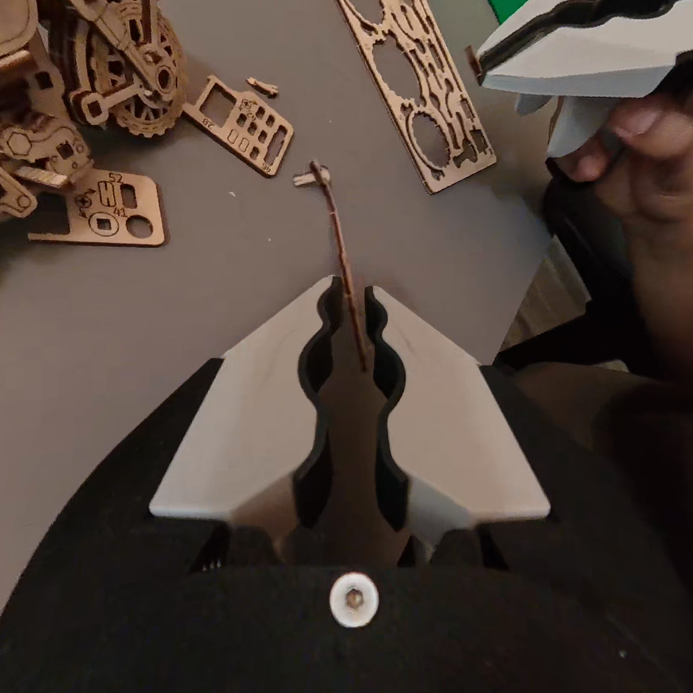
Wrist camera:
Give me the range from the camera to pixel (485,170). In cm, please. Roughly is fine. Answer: 26
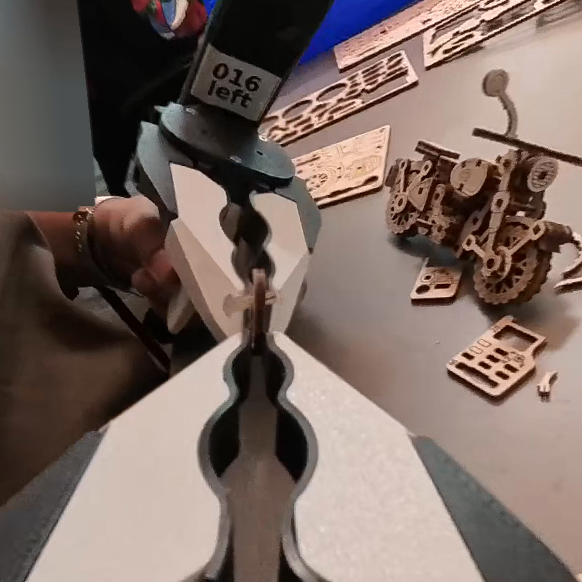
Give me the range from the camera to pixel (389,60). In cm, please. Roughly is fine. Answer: 55
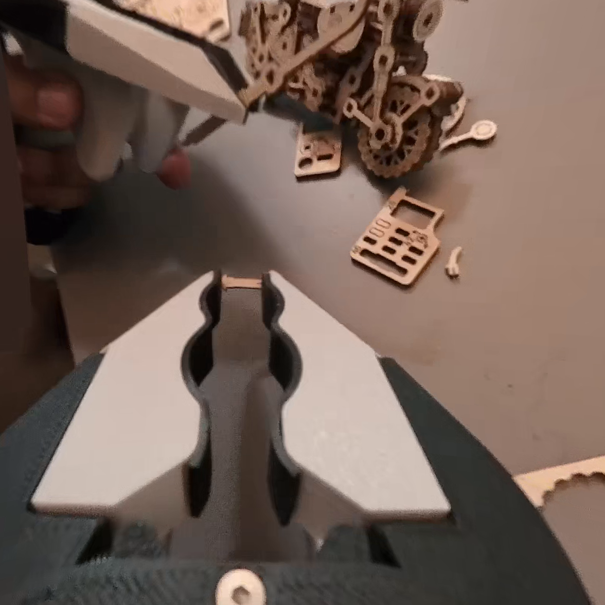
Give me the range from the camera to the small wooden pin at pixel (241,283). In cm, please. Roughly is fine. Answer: 15
